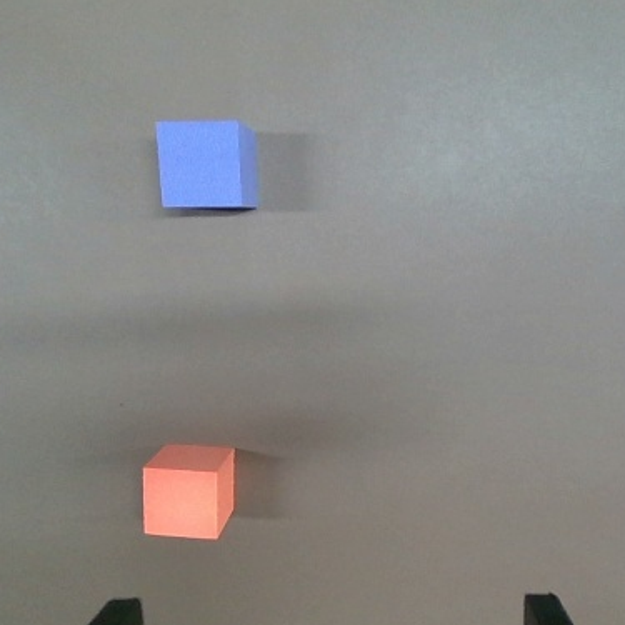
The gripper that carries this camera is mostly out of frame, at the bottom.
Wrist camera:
> In order to align with the orange block seen at column 189, row 494, should the arm translate left or right?
For alignment with the orange block seen at column 189, row 494, the direction of travel is left.
> distance gripper fingertips→the purple block seen at column 204, row 164? No need to be exact.
From the end effector fingertips to the purple block seen at column 204, row 164 it is 15 in.
> if the hand moves 30 in straight ahead, does it still fall short of the orange block seen at column 189, row 494
Yes or no?
no
